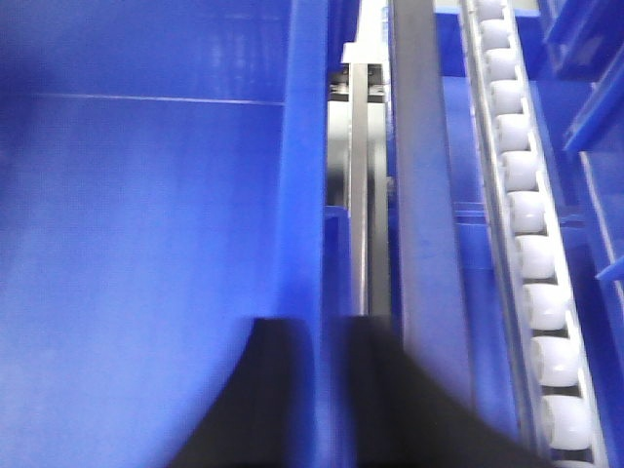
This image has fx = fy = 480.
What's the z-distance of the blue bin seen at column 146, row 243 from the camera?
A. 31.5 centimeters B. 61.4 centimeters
A
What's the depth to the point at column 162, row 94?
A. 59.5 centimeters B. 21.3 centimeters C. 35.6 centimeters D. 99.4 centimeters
C
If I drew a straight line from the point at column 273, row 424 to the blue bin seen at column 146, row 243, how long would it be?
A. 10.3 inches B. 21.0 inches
A
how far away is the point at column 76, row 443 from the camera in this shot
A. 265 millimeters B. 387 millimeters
A
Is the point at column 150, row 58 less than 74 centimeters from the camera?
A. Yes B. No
A
